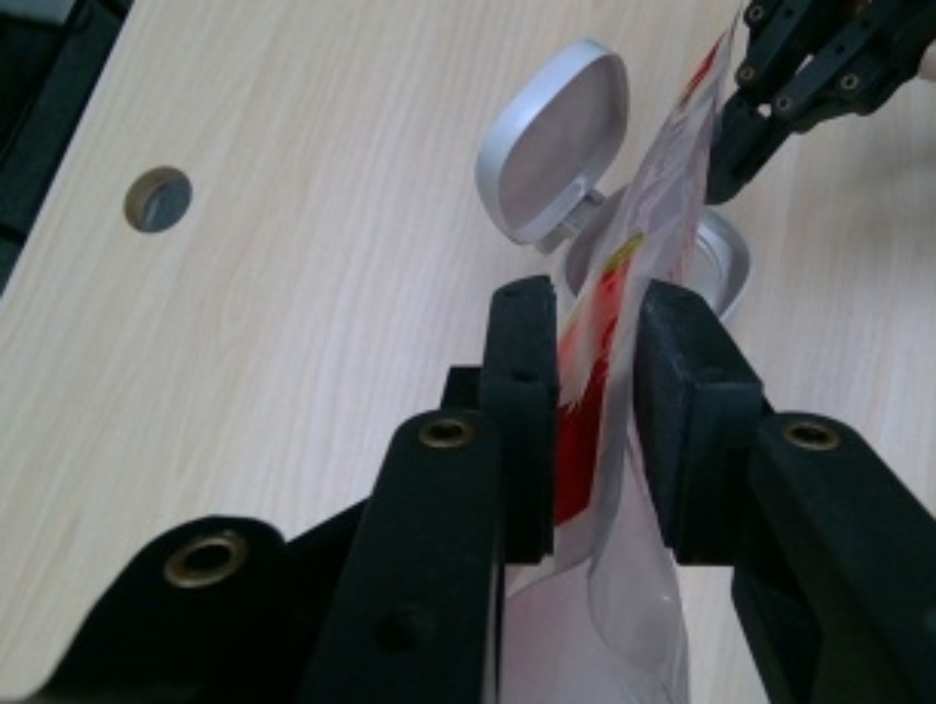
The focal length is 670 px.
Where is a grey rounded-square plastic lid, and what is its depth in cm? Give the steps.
Position in the image: (552, 142)
Edge pixels: (490, 216), (623, 64)
Span in pixels = √((623 − 490)² + (216 − 64)²) = 202 px
Actual span ≈ 7.8 cm
Depth = focal length × actual span / span in pixels = 670 × 7.8 / 202 = 25.9 cm
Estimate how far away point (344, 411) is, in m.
0.395
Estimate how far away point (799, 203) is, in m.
0.397
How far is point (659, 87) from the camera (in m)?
0.428
